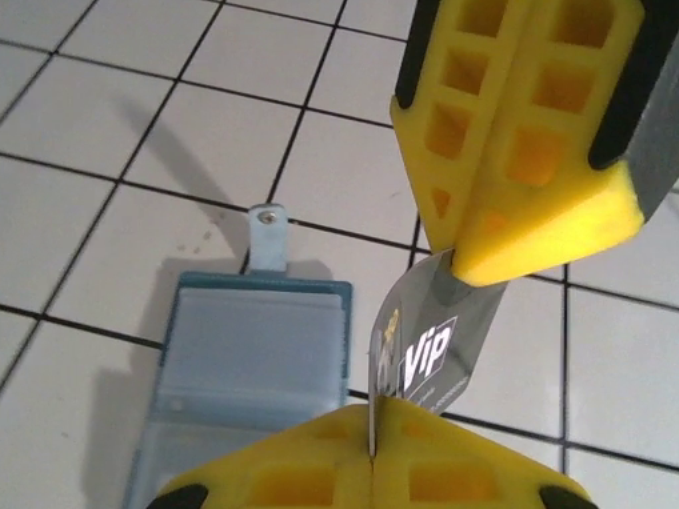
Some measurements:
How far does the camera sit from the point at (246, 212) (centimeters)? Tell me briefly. Relative to the camera, the point at (246, 212) sits at a depth of 35 cm.
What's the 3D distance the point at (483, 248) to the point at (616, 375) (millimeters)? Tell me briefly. Straight-line distance, the point at (483, 248) to the point at (616, 375): 254 mm.
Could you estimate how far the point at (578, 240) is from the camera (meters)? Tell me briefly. The point at (578, 240) sits 0.10 m from the camera.
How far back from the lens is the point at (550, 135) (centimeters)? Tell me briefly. The camera is separated from the point at (550, 135) by 9 cm.
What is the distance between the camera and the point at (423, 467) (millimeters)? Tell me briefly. The point at (423, 467) lies at roughly 72 mm from the camera.
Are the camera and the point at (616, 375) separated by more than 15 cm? yep
